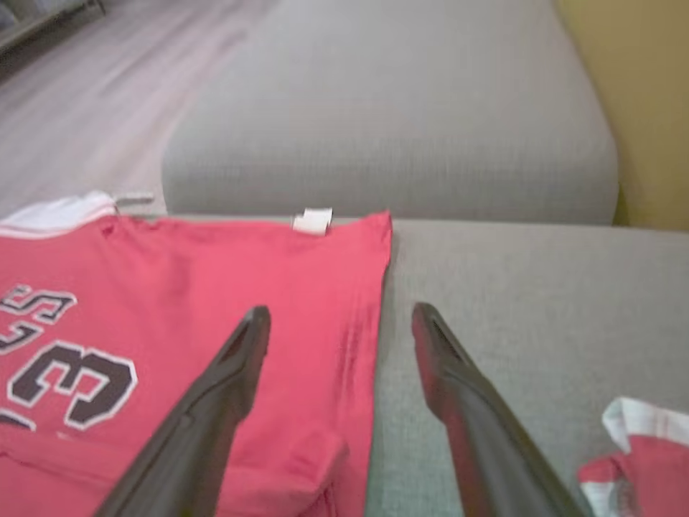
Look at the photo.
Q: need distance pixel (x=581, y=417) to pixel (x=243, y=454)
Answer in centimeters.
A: They're about 16.2 cm apart.
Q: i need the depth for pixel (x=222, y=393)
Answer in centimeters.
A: Its depth is about 7.5 cm.
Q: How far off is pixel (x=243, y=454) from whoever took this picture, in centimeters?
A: Pixel (x=243, y=454) sits about 15.7 cm away.
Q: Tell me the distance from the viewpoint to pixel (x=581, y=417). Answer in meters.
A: It's 0.163 m away.
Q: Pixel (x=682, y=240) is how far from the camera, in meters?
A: Roughly 0.258 m from the viewpoint.
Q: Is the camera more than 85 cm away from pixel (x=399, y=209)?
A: no
